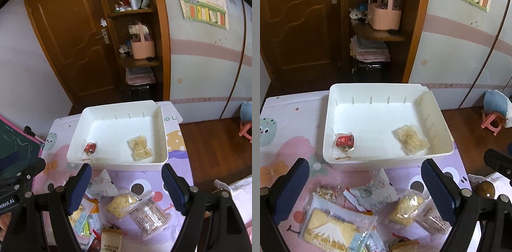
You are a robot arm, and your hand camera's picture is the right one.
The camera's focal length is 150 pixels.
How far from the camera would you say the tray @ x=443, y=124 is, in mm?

It's 403 mm away.

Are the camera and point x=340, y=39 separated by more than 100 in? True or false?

False.

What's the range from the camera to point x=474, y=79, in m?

That's 1.228 m.

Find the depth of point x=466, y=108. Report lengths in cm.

Roughly 163.8 cm.

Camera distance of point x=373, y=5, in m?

I'd estimate 0.786 m.

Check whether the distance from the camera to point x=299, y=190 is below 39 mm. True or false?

False.

